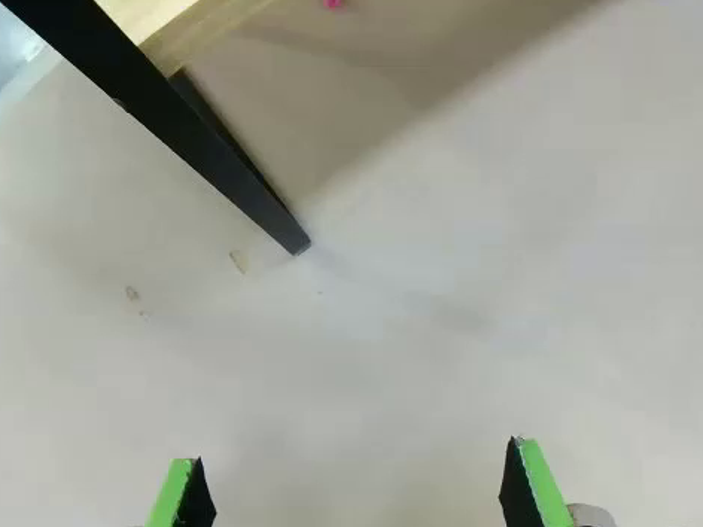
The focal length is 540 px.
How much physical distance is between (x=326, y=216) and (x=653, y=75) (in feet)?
0.645

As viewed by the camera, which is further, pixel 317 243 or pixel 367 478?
pixel 317 243

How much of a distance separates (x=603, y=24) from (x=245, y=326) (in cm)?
25.8

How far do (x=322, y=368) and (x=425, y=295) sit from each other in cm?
5.8

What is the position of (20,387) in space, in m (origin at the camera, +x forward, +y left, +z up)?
(0.257, 0.186, -0.066)

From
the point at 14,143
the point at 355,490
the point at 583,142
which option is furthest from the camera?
the point at 14,143

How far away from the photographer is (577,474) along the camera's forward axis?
21.6 centimetres

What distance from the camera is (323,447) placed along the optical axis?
0.233 meters

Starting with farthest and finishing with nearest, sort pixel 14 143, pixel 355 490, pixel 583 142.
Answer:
pixel 14 143 → pixel 583 142 → pixel 355 490

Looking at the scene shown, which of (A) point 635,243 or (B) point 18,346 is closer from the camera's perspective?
(A) point 635,243

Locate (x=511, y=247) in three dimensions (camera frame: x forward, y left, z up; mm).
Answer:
(243, -74, 8)

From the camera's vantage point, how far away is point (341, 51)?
0.279 meters

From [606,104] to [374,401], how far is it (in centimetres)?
19.2

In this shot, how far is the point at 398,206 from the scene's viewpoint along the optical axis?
0.253 meters

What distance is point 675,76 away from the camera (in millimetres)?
252

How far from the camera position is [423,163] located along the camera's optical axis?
25.9 centimetres

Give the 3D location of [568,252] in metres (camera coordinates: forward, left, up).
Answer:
(0.239, -0.102, 0.007)

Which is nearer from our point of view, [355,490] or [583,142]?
[355,490]

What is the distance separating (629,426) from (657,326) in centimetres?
4.9

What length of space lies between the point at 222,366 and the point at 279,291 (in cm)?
4.5

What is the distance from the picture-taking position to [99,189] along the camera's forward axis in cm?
27.7

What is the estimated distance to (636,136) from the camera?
0.247m

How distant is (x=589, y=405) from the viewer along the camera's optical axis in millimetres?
223
